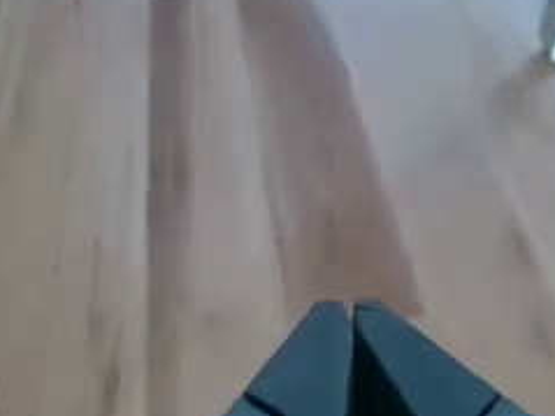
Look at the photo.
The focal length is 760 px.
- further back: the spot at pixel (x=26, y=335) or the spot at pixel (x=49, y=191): the spot at pixel (x=49, y=191)
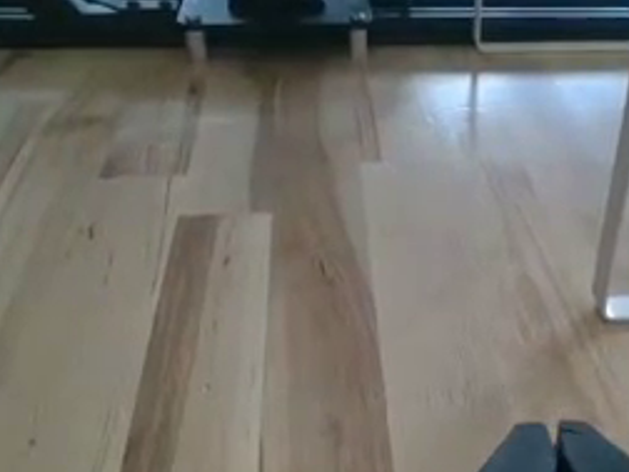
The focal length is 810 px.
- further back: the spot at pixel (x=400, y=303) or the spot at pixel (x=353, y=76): the spot at pixel (x=353, y=76)
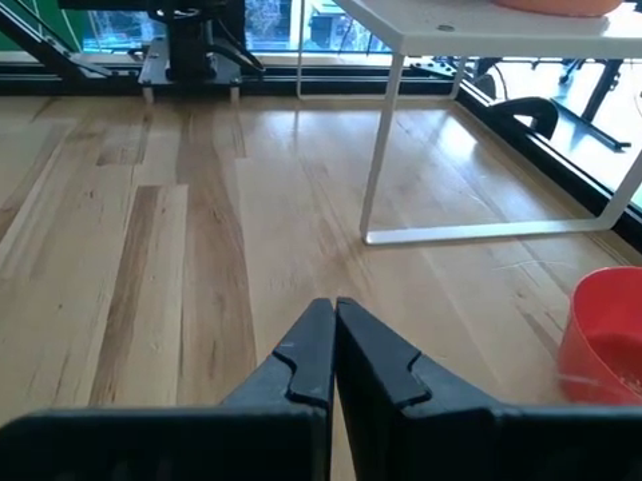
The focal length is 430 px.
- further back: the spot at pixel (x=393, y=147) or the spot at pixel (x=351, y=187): the spot at pixel (x=393, y=147)
